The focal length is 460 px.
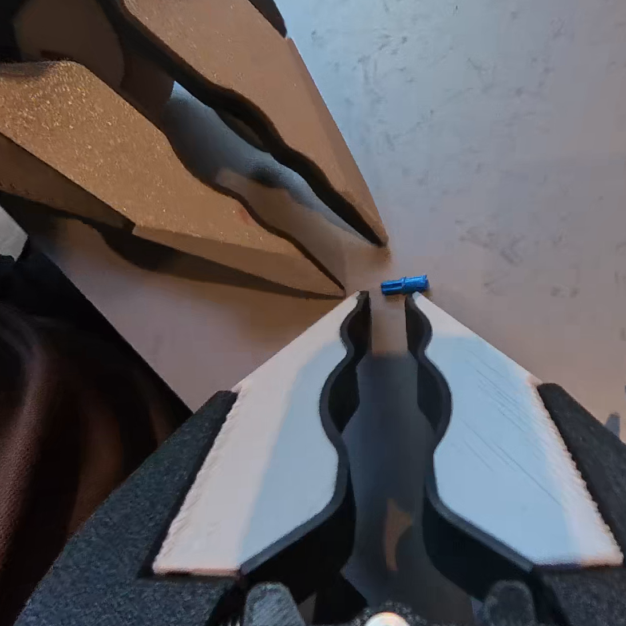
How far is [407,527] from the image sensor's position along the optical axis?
13.0cm

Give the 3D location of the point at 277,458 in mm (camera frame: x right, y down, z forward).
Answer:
(-5, 25, 80)

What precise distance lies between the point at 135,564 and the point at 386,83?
18.0 centimetres

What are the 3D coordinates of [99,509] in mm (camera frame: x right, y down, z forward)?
(-31, 31, 75)

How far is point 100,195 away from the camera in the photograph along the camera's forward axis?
0.433ft

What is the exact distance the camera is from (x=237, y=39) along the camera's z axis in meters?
0.133

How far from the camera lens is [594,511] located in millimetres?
62

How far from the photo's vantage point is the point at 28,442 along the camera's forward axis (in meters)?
0.191

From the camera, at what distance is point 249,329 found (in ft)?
0.568

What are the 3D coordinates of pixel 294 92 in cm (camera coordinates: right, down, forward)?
(-0.3, -6.1, 13.8)

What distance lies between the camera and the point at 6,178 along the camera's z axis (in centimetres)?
12.8

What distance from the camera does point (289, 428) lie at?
8.6cm

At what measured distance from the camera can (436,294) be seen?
150 mm
